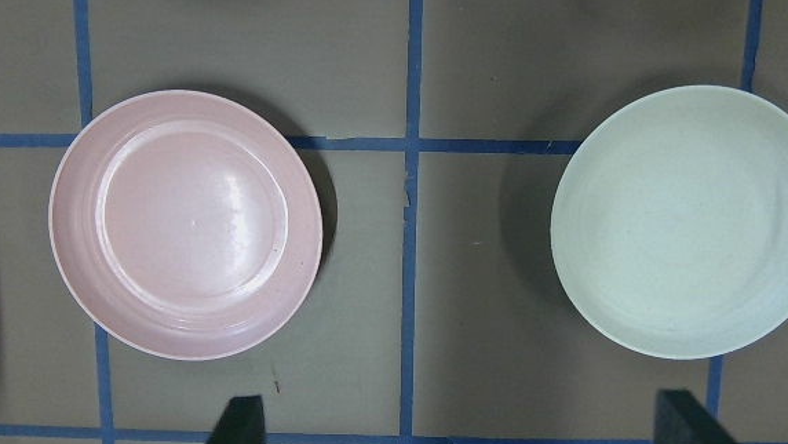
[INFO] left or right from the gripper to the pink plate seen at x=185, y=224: left
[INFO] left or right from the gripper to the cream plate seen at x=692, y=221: right
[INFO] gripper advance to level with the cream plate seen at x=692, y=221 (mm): 316
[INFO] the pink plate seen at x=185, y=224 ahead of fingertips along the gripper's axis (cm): 33
